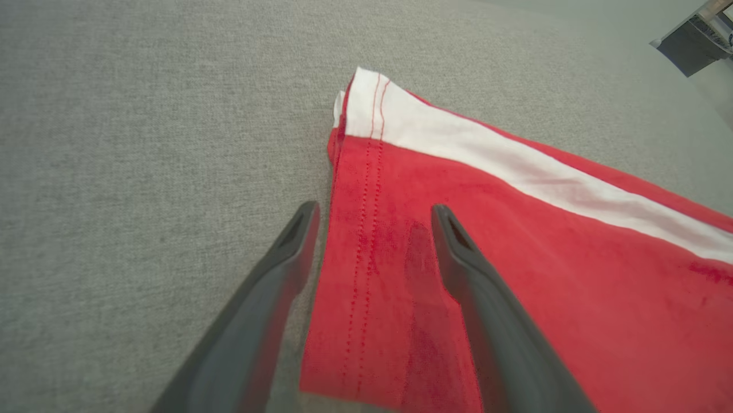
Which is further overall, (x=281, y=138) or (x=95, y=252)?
(x=281, y=138)

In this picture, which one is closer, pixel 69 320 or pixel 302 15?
pixel 69 320

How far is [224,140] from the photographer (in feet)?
0.443

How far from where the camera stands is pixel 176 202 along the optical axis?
0.384ft

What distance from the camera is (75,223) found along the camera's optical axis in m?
0.103

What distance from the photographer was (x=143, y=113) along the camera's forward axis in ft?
0.424

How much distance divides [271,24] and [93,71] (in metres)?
0.104

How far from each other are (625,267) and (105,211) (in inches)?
10.17

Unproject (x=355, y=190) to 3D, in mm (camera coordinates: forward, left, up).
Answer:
(120, 4, 3)

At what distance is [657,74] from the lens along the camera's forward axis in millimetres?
372

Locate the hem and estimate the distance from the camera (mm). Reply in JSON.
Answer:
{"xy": [367, 241], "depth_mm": 118}

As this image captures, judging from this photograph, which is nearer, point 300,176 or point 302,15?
point 300,176

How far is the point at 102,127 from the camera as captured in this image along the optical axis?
0.398ft

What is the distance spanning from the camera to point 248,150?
0.448 ft

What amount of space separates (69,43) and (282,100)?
113mm

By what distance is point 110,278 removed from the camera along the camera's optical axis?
0.099m

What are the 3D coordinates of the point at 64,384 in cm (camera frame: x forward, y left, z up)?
(8.4, 10.0, -6.2)

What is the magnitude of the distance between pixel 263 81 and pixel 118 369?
144 mm
